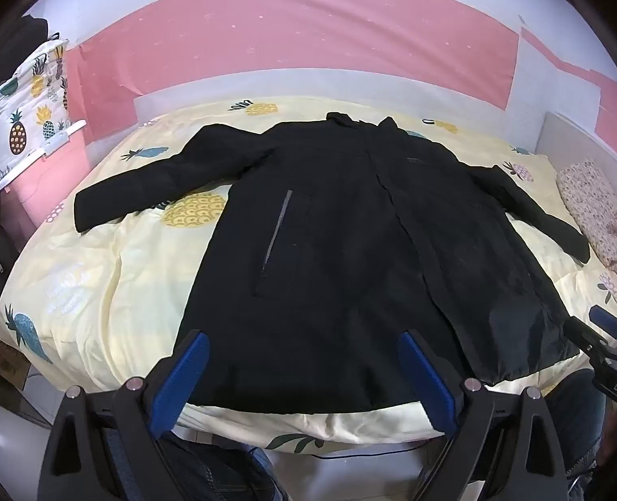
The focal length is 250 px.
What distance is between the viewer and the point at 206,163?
403 millimetres

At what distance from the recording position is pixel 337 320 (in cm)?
19.8

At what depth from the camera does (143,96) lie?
0.738 m

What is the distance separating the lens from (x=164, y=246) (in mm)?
288

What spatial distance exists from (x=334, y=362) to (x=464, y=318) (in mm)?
128

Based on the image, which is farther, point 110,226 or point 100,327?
point 110,226

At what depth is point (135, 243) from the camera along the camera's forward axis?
0.288 metres

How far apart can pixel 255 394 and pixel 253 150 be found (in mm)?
382

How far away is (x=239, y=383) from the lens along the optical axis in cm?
15.9

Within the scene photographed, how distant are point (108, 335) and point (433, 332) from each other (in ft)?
1.046

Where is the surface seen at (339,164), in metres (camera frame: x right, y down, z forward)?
(0.054, -0.152, 0.418)

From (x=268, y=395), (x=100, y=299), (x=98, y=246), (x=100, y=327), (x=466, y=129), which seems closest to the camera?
(x=268, y=395)

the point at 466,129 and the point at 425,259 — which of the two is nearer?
the point at 425,259

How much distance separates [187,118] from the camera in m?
0.725

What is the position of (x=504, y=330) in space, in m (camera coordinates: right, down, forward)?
(0.191, 0.074, 0.175)

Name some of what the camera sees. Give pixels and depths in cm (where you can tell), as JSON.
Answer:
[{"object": "long black coat", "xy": [330, 242], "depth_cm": 27.4}, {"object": "pale yellow pineapple-print quilt", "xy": [104, 274], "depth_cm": 24.0}, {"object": "pineapple-print cloth", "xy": [19, 118]}, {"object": "pink wall", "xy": [305, 41]}]

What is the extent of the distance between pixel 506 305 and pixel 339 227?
0.697ft

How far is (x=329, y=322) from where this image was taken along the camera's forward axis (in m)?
0.198
